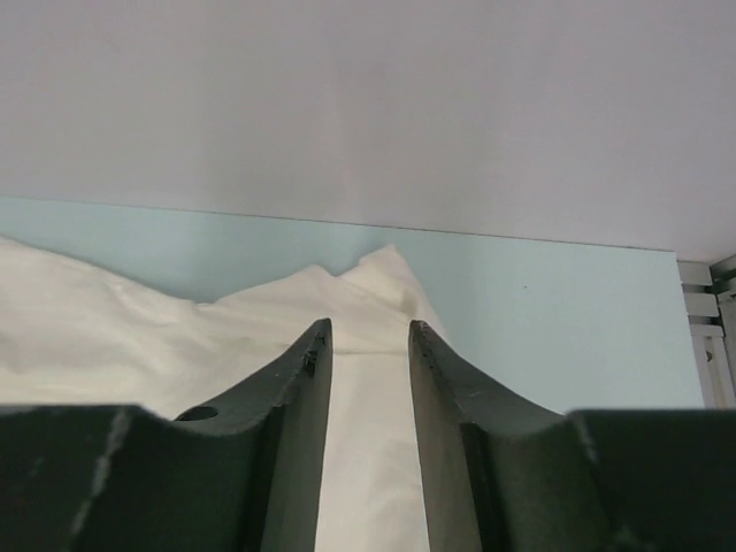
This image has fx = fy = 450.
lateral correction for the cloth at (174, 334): left
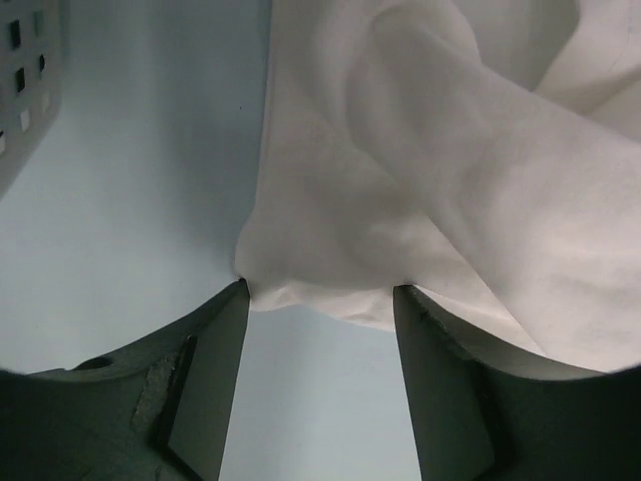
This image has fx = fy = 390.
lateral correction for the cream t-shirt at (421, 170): right
